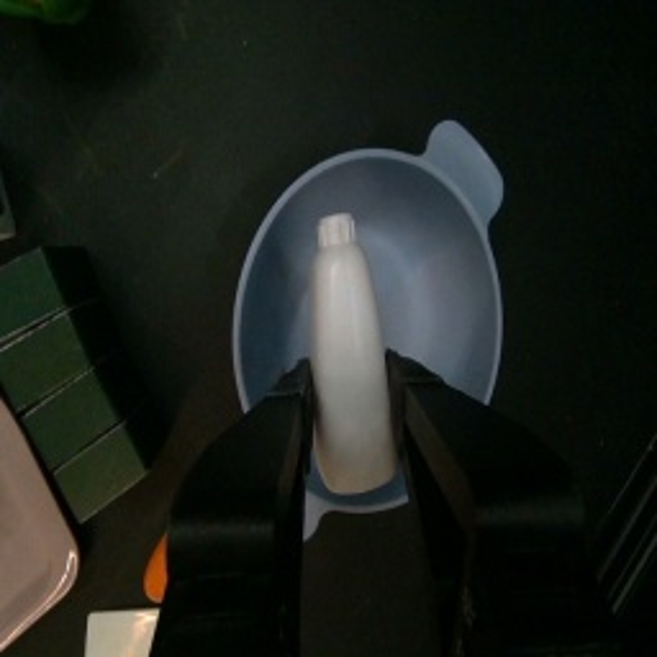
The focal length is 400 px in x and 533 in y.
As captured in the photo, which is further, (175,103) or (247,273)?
(175,103)

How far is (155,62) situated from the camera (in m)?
0.204

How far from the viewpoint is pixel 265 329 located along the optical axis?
0.648ft

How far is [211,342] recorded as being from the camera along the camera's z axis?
0.731 ft

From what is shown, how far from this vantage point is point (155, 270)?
21.5 cm

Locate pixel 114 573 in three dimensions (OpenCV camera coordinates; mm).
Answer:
(-124, 106, 229)

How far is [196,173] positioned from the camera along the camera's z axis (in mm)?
212

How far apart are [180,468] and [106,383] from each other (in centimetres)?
6.2

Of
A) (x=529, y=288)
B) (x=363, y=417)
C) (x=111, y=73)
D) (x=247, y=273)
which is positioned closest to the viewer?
(x=363, y=417)

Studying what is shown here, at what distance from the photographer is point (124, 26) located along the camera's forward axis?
0.201 meters

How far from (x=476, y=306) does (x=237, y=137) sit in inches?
5.50

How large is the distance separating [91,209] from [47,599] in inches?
6.28

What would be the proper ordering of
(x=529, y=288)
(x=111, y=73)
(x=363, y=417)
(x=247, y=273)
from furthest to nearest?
(x=529, y=288)
(x=111, y=73)
(x=247, y=273)
(x=363, y=417)

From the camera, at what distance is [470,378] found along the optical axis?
20.4 cm

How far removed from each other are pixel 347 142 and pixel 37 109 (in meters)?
0.158

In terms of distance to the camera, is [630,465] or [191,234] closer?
[191,234]

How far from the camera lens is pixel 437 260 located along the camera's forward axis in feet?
0.697

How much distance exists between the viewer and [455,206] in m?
0.180

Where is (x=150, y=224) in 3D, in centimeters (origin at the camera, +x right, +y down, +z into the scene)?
(-9.5, -4.0, 21.2)

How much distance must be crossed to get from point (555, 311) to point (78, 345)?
0.854 feet

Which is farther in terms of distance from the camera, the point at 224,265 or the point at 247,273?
the point at 224,265

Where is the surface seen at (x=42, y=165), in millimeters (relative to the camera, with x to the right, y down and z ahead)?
(-146, -61, 202)

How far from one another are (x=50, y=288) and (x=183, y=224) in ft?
0.218
